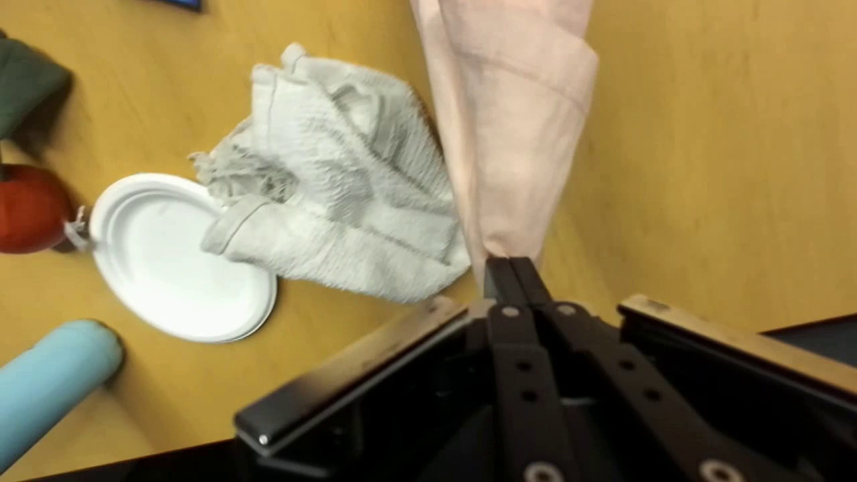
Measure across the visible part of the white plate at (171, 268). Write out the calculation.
Actual size ≈ 17.1 cm
Edge pixels: (113, 183), (238, 339)
Apparent size = √((238 - 113)² + (339 - 183)²) = 200 px
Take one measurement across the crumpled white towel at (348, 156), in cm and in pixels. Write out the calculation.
Actual size ≈ 15.2 cm
Edge pixels: (308, 279), (377, 71)
Apparent size = √((377 - 308)² + (279 - 71)²) = 219 px
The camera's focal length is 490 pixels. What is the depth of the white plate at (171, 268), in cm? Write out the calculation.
Distance from the camera = focal length · actual size / apparent size = 490 · 17.1 / 200 = 41.9 cm
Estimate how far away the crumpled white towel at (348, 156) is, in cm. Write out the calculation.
Distance from the camera = focal length · actual size / apparent size = 490 · 15.2 / 219 = 34.0 cm
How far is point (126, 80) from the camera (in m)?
0.386
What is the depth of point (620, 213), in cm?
36.3
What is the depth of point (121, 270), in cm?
45.5
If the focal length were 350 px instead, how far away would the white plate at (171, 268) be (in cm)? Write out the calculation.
Distance from the camera = focal length · actual size / apparent size = 350 · 17.1 / 200 = 29.9 cm
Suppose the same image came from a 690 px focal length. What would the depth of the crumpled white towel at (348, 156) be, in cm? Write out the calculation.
Distance from the camera = focal length · actual size / apparent size = 690 · 15.2 / 219 = 47.9 cm
